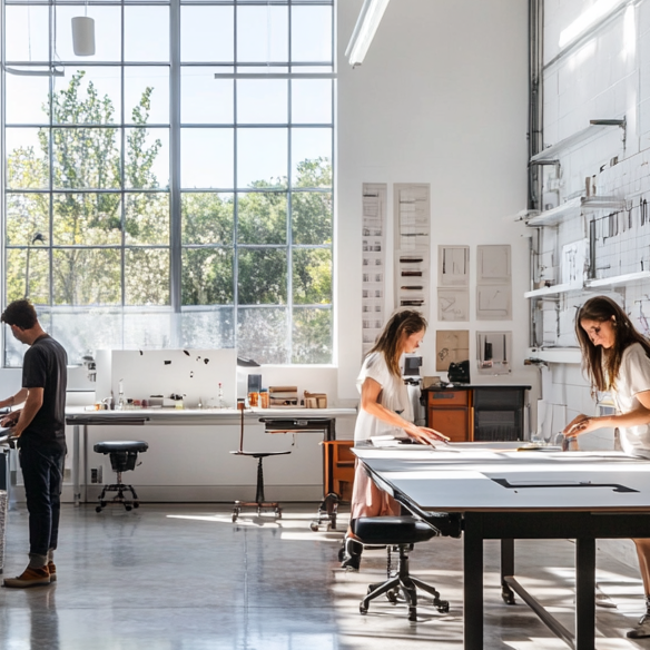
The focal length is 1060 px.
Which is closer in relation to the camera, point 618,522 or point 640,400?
point 618,522

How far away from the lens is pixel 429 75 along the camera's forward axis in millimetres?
9637

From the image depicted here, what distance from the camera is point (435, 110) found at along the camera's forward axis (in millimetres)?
9641

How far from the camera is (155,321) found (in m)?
9.70

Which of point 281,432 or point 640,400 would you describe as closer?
point 640,400

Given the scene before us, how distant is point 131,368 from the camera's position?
9.07m

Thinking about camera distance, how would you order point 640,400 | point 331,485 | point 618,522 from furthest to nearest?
point 331,485 > point 640,400 > point 618,522

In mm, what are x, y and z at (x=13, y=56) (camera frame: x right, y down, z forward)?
(-2895, -2506, 9667)

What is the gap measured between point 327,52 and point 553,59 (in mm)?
2091

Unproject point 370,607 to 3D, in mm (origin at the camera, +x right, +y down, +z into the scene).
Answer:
(224, 1431, 5471)

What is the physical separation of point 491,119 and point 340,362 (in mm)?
2568

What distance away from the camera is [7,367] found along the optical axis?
9404 mm

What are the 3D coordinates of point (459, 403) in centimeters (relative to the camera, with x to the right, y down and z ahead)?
(110, 65, 896)

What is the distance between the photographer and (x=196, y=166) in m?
9.77

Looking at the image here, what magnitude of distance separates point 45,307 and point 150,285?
0.99 m

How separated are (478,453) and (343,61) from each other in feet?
17.2

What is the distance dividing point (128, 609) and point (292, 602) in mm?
841

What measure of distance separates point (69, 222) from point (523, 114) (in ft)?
13.9

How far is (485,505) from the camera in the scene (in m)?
3.62

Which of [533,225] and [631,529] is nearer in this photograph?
[631,529]

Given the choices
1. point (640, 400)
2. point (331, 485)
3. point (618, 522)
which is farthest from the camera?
point (331, 485)

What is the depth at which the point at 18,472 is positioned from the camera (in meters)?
9.23

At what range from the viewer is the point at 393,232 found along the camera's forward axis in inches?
377
